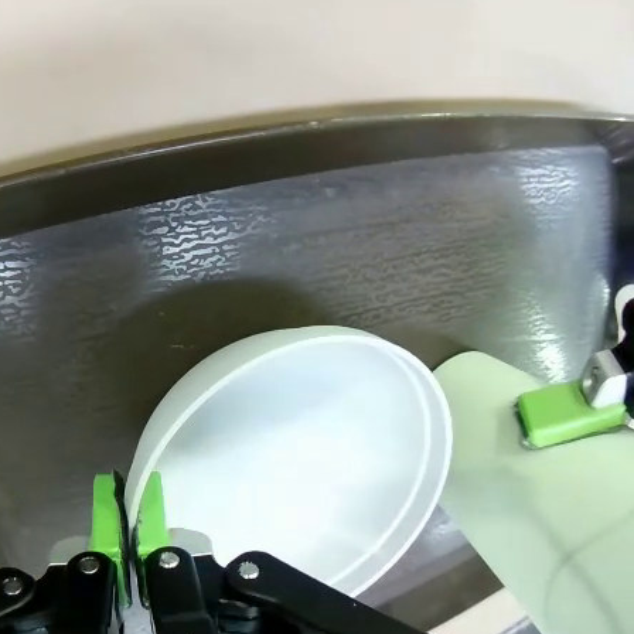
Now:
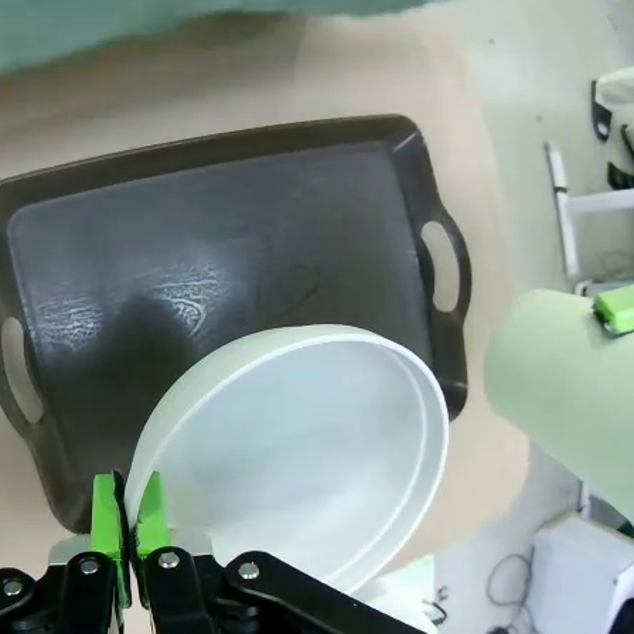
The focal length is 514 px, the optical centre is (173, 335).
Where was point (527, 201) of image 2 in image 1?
hidden
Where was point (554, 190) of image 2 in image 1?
hidden
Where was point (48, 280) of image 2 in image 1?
[12, 417]
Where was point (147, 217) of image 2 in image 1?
[233, 277]
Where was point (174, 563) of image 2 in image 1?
on the gripper
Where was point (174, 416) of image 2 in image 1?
moved
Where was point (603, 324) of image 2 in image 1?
on the gripper
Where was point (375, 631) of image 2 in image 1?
on the gripper
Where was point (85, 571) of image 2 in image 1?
on the gripper
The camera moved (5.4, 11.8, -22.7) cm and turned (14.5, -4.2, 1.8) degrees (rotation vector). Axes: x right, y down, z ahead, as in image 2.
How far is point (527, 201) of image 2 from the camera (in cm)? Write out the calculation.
Same point in image 1: hidden, so can't triangulate
Estimated depth ≈ 143.2 cm
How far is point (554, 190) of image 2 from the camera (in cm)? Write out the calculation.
Same point in image 1: hidden, so can't triangulate
Estimated depth ≈ 144.9 cm
